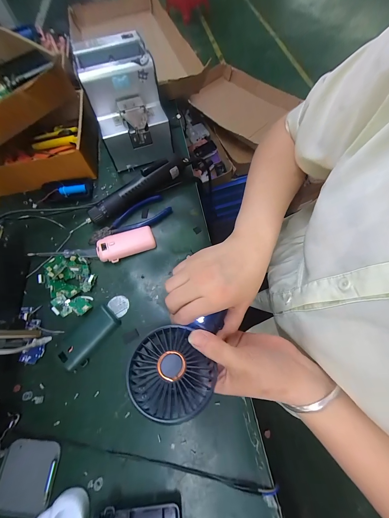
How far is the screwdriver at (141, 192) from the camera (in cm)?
39.2
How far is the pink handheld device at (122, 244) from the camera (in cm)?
36.1
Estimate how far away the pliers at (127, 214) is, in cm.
38.4
